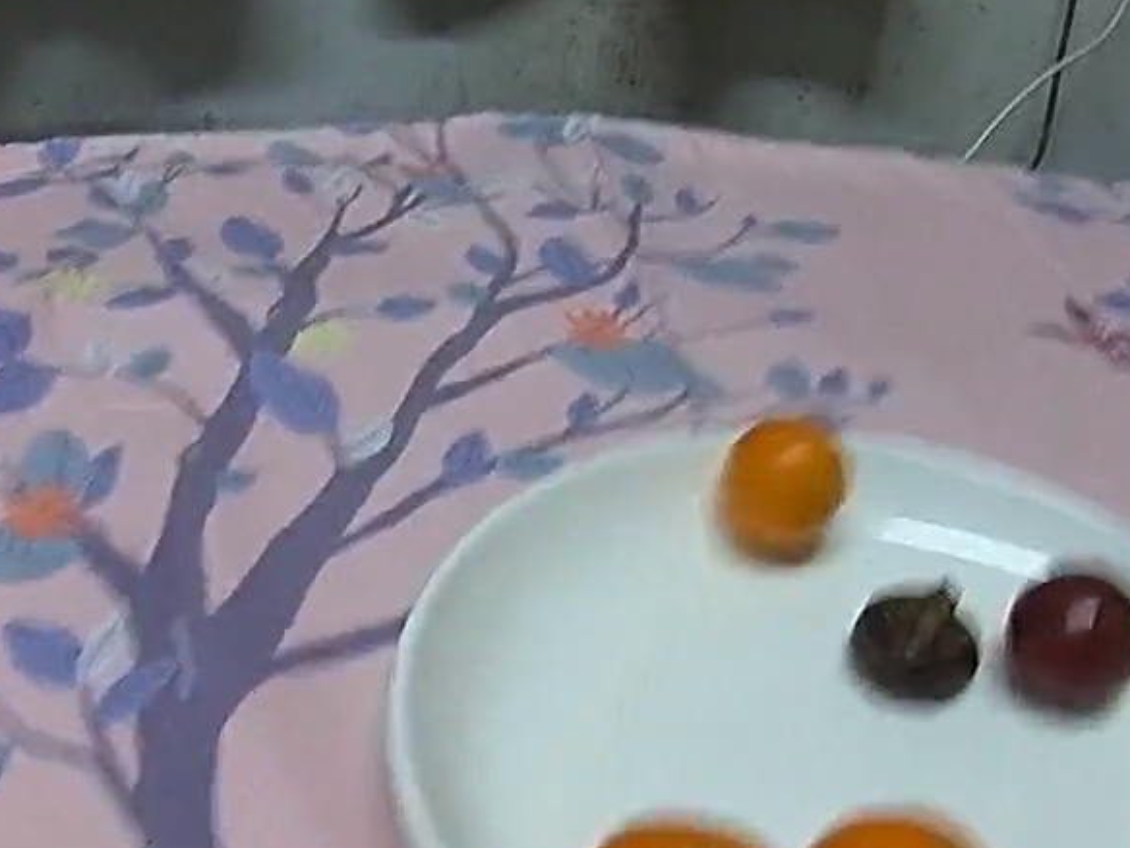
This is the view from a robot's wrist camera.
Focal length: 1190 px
- In image coordinates, is the small orange located at (786, 490) located right or left of the white plate located at (608, 694)?
A) right
B) left
- A
- Does the width of the small orange located at (786, 490) fall short of 0.02 m?
A) Yes
B) No
- B
- As seen in the frame, should the white plate located at (608, 694) be carried up or down to reach the small orange located at (786, 490)?
A) down
B) up
- B
